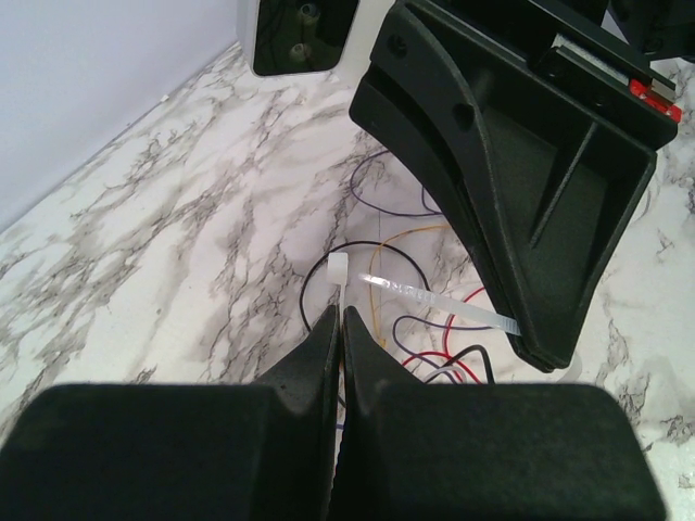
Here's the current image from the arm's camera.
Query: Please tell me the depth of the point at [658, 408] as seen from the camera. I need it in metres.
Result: 0.256
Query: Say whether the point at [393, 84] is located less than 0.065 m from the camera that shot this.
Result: Nope
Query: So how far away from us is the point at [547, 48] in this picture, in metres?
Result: 0.138
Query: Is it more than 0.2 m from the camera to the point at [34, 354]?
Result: Yep
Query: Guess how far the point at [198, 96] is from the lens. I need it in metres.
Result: 0.620
